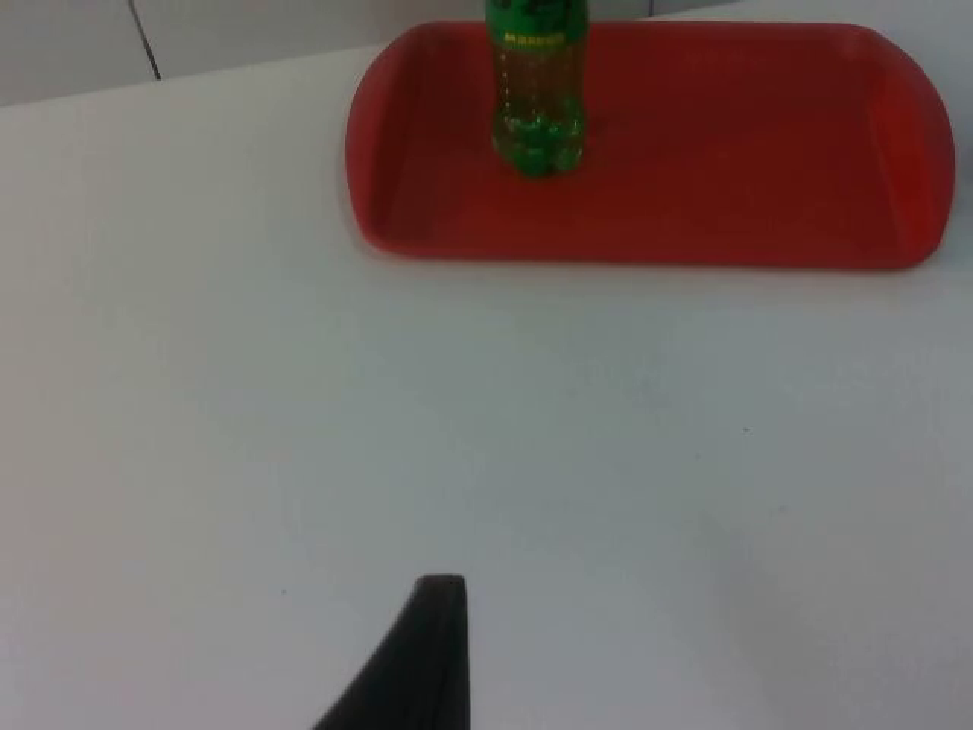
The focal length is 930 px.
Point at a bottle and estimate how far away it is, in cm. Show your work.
Pixel: (535, 92)
Edge pixels: (496, 88), (583, 88)
Size in pixels = 583 − 496 = 87 px
Physical size ≈ 5.5 cm
Depth = focal length × physical size / size in pixels = 930 × 5.5 / 87 = 58.8 cm
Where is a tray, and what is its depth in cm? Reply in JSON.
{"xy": [852, 183], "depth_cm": 60.3}
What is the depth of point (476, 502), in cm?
46.6
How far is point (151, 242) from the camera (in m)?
0.597
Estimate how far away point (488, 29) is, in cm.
55.5
